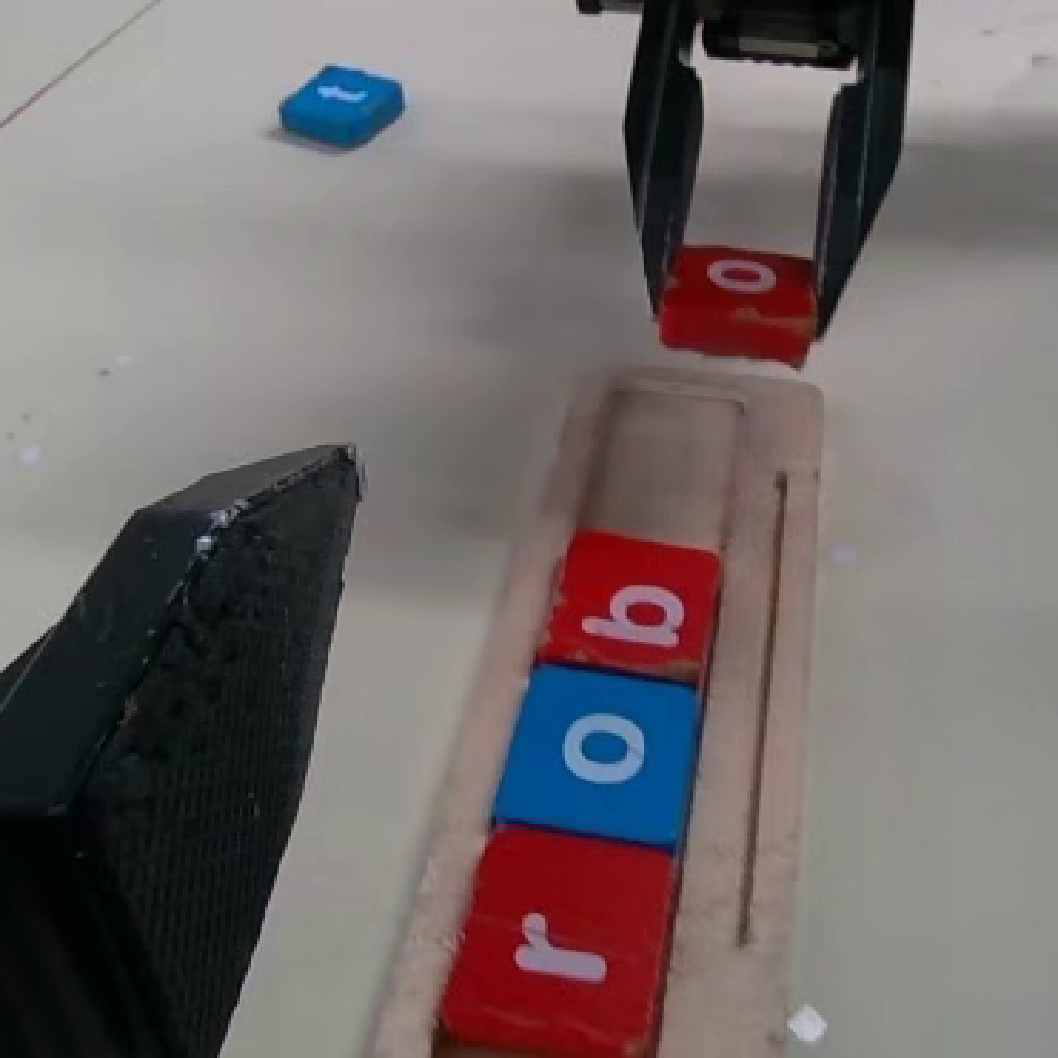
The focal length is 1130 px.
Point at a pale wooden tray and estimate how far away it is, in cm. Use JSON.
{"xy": [705, 460], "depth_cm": 25.2}
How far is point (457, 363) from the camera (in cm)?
27.5
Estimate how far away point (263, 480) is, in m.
0.085
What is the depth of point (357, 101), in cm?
35.5
